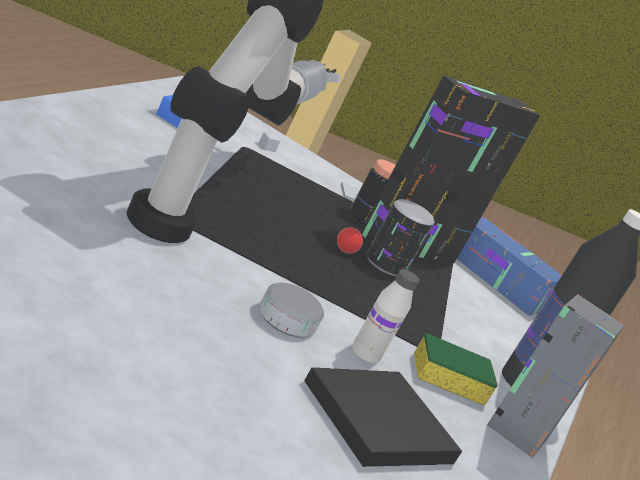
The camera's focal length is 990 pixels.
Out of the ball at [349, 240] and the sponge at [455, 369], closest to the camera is the sponge.
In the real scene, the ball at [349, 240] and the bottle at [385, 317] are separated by 1 foot, point to point.
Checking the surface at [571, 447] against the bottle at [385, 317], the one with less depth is the bottle at [385, 317].
